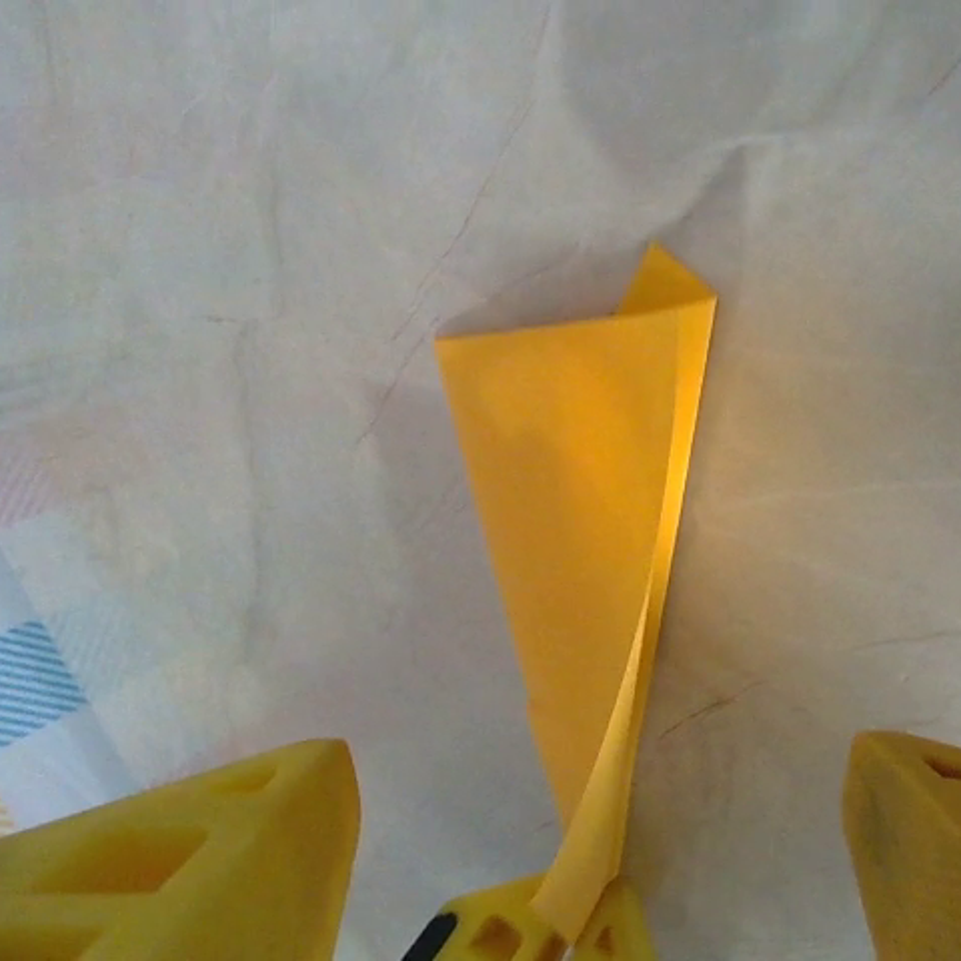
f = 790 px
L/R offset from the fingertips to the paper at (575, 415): left 0.004 m
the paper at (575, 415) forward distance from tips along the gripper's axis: 0.087 m
